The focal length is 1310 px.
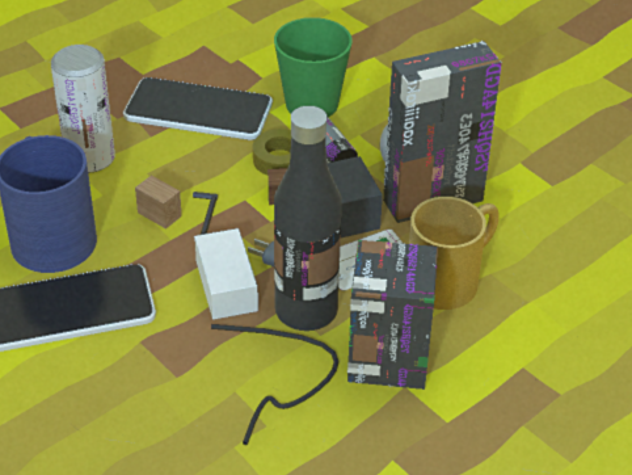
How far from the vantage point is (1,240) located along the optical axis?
4.288 feet

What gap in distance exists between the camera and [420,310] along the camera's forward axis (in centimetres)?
110.7

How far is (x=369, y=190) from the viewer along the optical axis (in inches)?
51.01

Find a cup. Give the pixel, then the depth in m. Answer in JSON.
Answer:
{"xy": [312, 76], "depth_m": 1.397}

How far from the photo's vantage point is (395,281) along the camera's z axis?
111.1 cm

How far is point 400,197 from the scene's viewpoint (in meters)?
1.31

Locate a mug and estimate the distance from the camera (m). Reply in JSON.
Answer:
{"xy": [50, 215], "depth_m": 1.225}

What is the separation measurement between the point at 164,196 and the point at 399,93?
25.8 cm

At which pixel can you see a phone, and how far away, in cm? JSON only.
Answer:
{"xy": [67, 307], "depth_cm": 123.2}

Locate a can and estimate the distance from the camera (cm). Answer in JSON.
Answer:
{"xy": [84, 103], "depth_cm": 131.4}

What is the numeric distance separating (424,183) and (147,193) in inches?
10.89

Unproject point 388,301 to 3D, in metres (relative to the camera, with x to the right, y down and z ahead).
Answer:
(0.061, 0.053, 1.103)

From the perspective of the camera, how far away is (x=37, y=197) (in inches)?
47.51

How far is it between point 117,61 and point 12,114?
0.15 metres

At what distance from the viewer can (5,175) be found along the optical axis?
1.26 m

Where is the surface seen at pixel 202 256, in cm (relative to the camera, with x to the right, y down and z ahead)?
(-10.8, 1.8, 124.5)

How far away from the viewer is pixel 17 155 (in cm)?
126.3
